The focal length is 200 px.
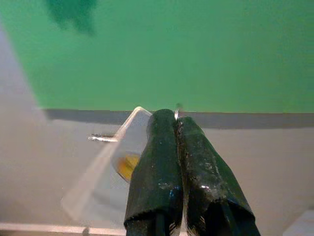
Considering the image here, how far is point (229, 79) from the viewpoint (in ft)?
0.93

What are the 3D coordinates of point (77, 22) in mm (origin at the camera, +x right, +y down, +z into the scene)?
(-104, -123, 259)

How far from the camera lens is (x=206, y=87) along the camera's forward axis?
29.4cm

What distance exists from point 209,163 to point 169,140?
0.02m

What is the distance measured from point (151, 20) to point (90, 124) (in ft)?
0.69

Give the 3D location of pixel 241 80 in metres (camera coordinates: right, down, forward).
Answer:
(0.121, -0.051, 0.282)

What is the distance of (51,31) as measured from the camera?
270 mm

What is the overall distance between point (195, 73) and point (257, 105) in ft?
0.36

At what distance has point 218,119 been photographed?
1.087 ft

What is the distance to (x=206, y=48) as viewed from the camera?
263 millimetres

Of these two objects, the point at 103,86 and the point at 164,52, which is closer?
the point at 164,52

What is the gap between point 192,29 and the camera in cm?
25.1

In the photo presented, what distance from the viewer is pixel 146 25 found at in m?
0.25

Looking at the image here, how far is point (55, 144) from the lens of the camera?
40.5 centimetres

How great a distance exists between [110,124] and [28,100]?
5.72 inches

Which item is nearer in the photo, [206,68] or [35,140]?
[206,68]

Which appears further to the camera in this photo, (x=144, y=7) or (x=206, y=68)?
(x=206, y=68)
